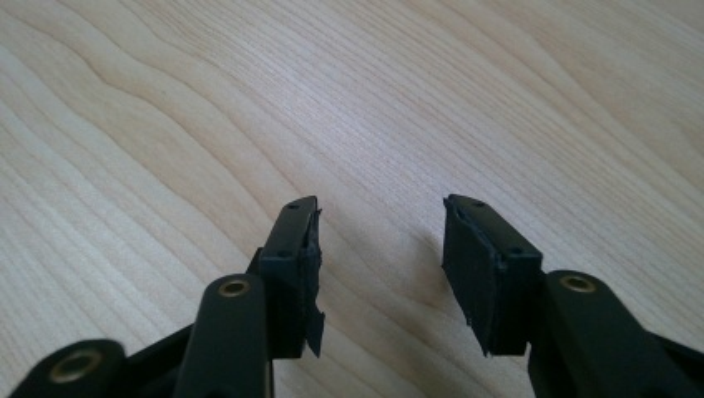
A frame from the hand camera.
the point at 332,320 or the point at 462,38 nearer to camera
The point at 332,320
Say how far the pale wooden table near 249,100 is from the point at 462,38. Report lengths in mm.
88mm
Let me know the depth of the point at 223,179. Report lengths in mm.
124mm
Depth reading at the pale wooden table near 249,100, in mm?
135mm
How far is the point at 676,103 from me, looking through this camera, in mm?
135mm
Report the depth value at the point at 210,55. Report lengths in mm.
142mm
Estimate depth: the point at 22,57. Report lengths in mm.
141mm
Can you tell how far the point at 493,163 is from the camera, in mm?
127mm
